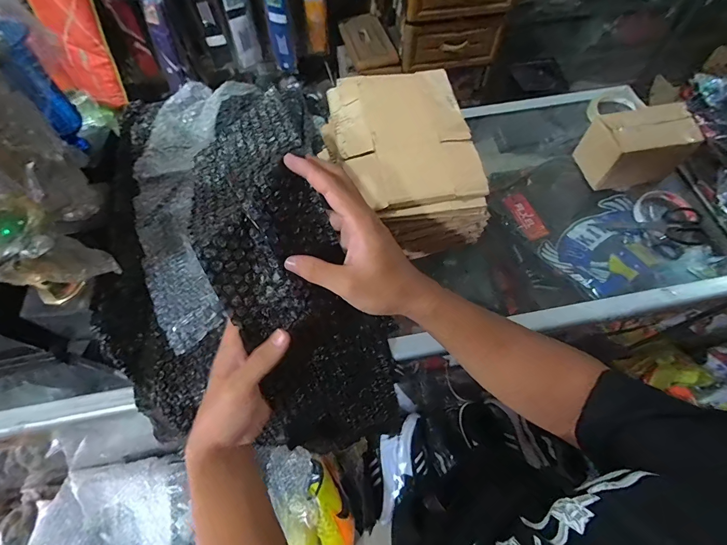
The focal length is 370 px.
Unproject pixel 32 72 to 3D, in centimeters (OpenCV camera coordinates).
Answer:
(-38.9, -23.5, 43.2)

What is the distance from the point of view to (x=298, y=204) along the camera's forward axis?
34.7cm

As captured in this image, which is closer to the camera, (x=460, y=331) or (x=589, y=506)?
(x=589, y=506)

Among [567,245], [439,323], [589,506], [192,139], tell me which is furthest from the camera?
[567,245]

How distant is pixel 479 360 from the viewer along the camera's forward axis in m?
0.384

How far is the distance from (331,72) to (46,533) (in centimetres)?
195.0

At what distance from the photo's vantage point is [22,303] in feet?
1.349

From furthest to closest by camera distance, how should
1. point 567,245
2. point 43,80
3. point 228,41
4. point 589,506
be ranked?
point 228,41 > point 567,245 > point 43,80 > point 589,506

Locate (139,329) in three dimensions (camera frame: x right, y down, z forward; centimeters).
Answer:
(-28.1, 7.2, 46.3)

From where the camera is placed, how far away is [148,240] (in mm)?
507

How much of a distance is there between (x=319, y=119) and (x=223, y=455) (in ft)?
1.596

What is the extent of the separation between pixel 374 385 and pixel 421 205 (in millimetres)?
242

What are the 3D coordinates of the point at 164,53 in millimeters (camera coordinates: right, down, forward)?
(-833, -915, 1538)

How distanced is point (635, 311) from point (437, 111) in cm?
37.8

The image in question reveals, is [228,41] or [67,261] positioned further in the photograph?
[228,41]

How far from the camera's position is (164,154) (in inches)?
21.59

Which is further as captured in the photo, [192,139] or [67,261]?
[192,139]

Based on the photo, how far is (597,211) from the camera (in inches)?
26.70

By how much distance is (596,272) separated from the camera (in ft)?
1.931

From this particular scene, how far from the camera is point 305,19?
1662 millimetres

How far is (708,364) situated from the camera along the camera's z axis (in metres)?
1.235

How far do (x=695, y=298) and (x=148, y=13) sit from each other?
6.214ft

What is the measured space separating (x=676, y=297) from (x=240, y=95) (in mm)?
720
